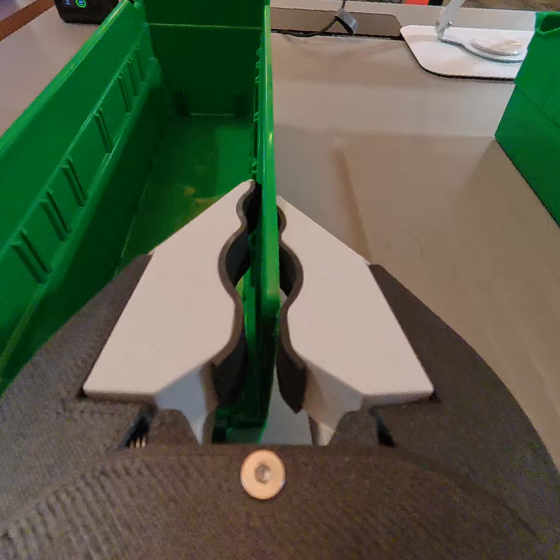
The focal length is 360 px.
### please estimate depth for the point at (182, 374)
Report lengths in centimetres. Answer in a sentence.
In this image, the depth of the point at (182, 374) is roughly 7.0 cm.

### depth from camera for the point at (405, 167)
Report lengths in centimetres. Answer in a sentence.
Measured from the camera, the point at (405, 167) is 29.8 cm away.

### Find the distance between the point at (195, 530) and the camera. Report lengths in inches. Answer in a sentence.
Measured from the camera, the point at (195, 530) is 2.0 in away.

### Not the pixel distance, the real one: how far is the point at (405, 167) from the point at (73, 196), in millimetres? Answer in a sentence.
Measured in 3D, the distance from the point at (405, 167) to the point at (73, 196) is 248 mm.

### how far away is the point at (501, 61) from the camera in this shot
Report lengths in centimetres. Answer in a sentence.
From the lens, the point at (501, 61) is about 43.0 cm away.

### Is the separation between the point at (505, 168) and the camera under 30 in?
Yes.

